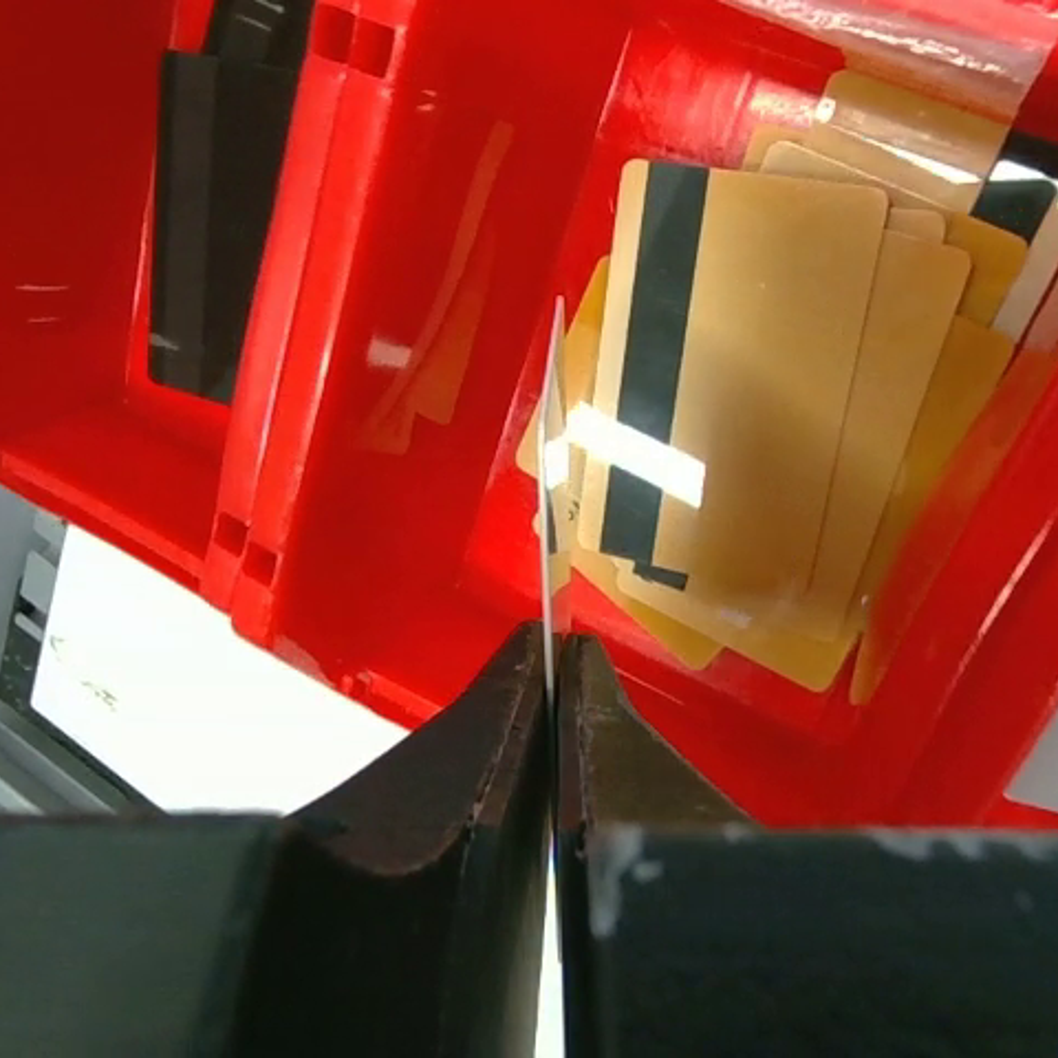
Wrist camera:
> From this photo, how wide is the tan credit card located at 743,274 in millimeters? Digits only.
54
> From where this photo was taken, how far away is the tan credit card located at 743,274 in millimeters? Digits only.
194
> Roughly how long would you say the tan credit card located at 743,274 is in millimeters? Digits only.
89
